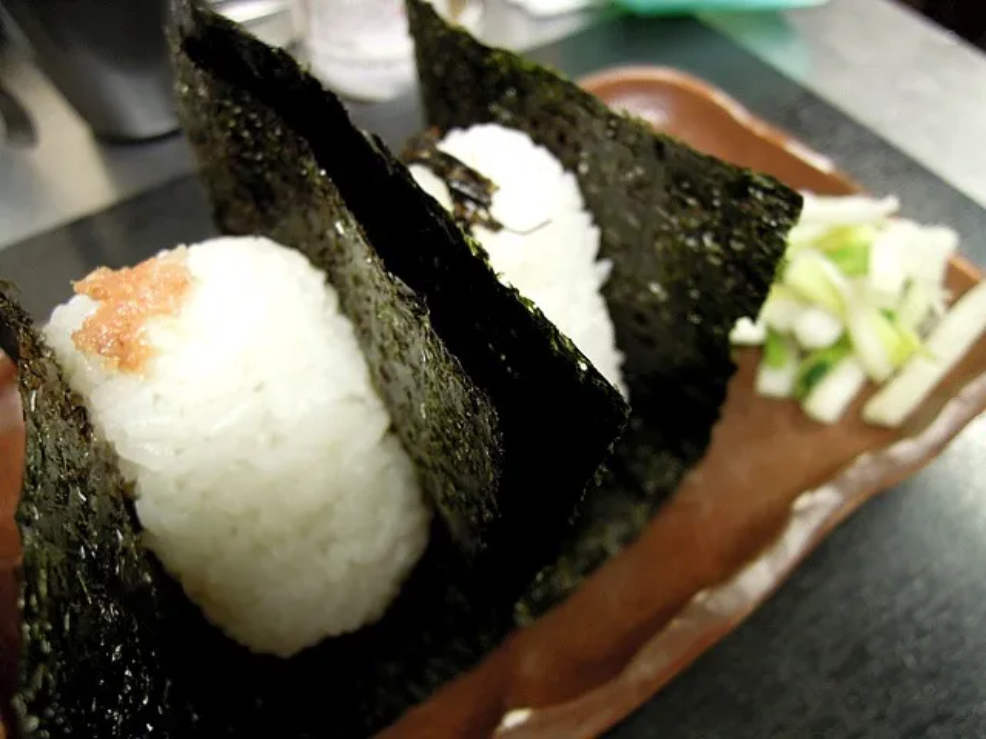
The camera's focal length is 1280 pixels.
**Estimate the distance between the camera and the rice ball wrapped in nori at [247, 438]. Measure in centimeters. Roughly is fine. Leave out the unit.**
21

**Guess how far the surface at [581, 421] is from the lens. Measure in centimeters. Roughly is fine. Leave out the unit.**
18

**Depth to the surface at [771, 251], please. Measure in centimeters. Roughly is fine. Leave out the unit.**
22

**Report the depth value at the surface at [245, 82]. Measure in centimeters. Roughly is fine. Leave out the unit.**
21

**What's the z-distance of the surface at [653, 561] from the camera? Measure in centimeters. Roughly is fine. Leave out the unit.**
23

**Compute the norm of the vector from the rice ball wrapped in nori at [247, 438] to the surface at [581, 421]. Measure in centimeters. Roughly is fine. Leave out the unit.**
6

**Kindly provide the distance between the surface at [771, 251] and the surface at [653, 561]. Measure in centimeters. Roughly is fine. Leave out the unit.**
6

